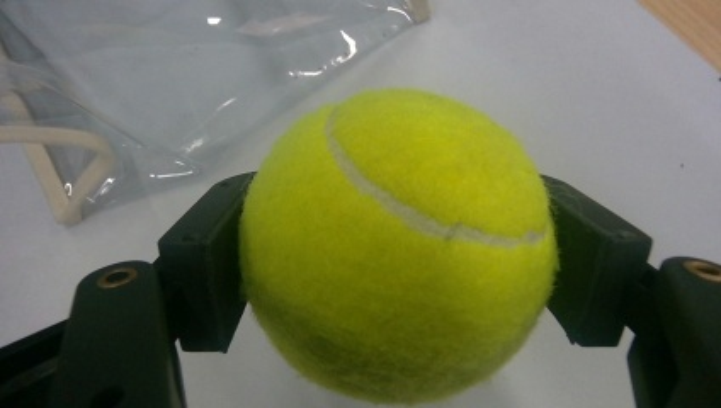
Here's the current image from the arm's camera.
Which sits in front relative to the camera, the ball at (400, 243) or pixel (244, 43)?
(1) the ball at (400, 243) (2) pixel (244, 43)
1
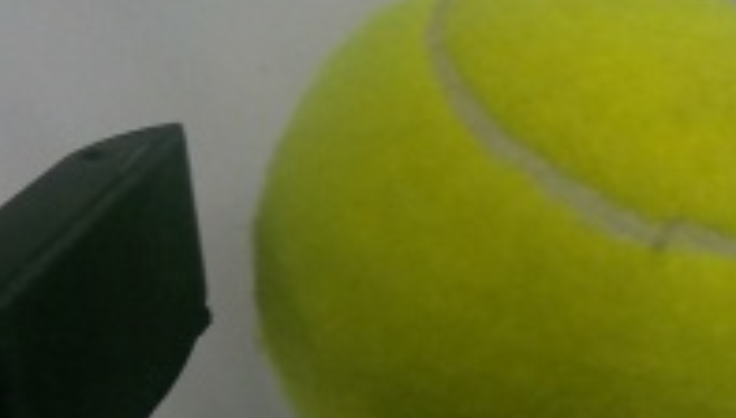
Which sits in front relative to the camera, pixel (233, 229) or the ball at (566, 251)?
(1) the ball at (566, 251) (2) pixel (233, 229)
1
